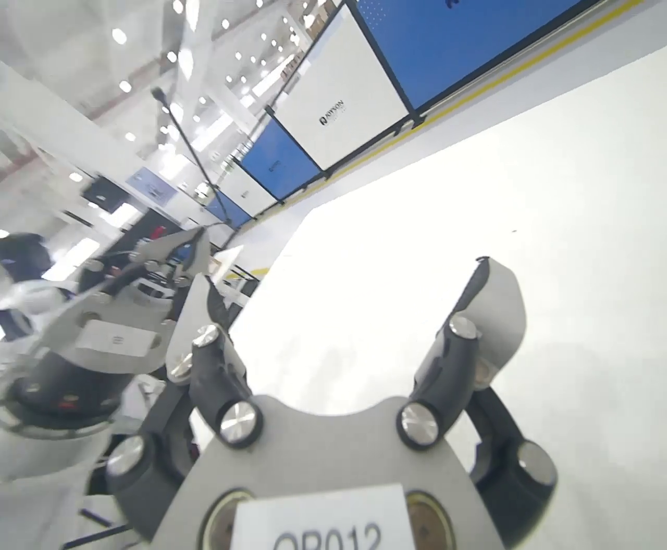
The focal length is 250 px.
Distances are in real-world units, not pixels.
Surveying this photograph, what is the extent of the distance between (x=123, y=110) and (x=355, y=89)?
15.581 feet

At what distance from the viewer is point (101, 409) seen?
0.176 metres

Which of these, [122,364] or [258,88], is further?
[258,88]

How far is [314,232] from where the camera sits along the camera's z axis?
0.594 meters

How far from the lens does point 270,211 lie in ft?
12.961

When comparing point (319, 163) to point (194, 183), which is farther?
point (194, 183)

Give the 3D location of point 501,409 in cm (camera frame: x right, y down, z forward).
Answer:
(5.4, 4.9, 7.7)

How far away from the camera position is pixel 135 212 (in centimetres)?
389.9

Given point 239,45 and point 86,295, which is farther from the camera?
point 239,45

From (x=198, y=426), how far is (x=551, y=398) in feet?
1.569

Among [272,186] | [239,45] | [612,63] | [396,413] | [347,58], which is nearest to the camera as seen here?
[396,413]

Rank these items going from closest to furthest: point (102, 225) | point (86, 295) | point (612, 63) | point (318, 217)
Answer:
point (86, 295) → point (318, 217) → point (612, 63) → point (102, 225)

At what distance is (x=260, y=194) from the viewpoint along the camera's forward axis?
151.70 inches

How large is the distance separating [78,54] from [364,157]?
15.131ft

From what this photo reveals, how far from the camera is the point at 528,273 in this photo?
199mm

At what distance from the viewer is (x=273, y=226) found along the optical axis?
128.05 inches

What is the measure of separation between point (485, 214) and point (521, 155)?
9.2 cm

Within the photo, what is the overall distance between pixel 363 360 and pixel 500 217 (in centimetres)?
21.0

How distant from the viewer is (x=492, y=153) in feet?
1.059

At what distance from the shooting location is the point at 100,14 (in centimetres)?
327.6

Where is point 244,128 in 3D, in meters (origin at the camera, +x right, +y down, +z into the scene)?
(-1.941, -2.789, 4.922)

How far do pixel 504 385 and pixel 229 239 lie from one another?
501.9cm

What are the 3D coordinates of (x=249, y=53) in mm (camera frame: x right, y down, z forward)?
(-1719, -4103, 4610)
